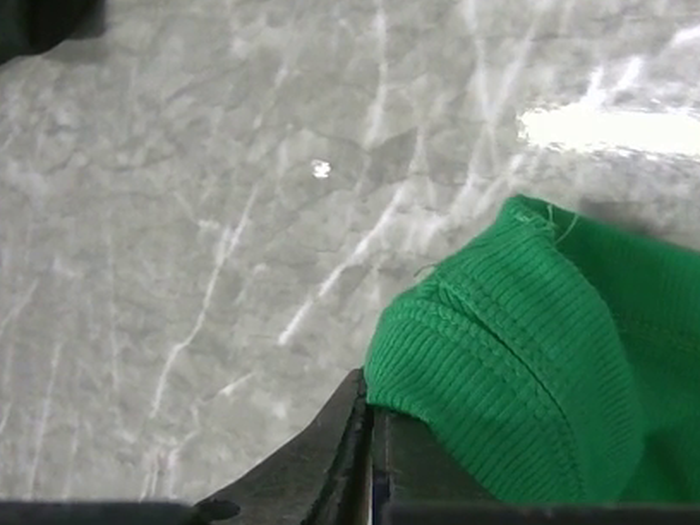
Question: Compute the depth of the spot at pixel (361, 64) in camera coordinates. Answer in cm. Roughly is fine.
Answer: approx. 21 cm

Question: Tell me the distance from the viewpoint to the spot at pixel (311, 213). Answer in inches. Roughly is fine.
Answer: approx. 9 in

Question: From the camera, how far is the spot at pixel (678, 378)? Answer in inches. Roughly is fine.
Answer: approx. 6 in

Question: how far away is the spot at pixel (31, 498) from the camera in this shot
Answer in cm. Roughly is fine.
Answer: approx. 43 cm

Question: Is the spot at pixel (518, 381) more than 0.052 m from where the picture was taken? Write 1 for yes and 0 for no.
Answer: 1

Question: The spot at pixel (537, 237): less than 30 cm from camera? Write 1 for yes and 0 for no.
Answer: 1

